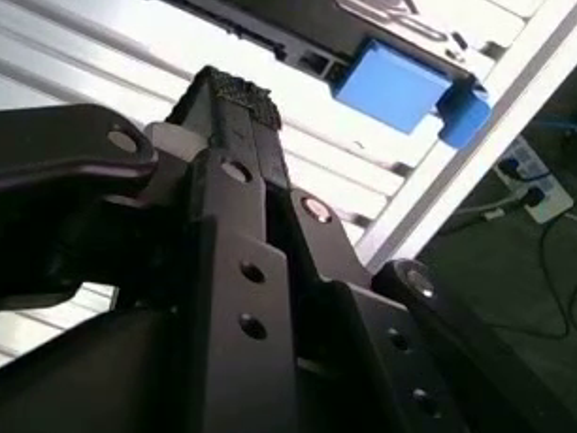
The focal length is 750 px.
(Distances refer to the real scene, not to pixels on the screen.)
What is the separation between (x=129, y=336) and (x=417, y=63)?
0.149m

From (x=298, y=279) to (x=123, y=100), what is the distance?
29.4cm

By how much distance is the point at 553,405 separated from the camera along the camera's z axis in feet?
0.358

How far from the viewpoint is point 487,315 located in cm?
165.4

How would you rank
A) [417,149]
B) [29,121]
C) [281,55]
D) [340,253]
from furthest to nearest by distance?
1. [417,149]
2. [281,55]
3. [340,253]
4. [29,121]

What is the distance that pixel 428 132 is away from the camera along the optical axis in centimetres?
41.3

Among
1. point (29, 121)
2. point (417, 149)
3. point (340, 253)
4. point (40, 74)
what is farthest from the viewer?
point (417, 149)

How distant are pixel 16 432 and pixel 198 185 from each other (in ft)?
0.176

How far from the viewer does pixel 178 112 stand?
0.166 meters

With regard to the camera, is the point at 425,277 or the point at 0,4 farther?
the point at 0,4

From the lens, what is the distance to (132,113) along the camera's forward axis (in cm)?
39.2

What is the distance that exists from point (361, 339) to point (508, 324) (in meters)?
1.652

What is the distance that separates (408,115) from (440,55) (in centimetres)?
1.9

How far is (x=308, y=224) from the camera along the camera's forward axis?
122 millimetres

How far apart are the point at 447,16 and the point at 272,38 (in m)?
0.193

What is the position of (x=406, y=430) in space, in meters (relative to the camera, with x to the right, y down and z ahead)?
(0.012, 0.022, 0.083)

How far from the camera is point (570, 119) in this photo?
4.419 ft

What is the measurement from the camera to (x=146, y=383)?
0.262 feet

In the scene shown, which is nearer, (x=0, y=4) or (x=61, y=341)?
(x=61, y=341)

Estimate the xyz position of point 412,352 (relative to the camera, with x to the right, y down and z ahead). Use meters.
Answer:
(0.015, 0.017, 0.097)

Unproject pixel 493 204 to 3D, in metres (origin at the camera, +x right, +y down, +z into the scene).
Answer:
(0.374, -0.026, 1.460)

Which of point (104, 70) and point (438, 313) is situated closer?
point (438, 313)

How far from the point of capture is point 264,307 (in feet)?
0.294
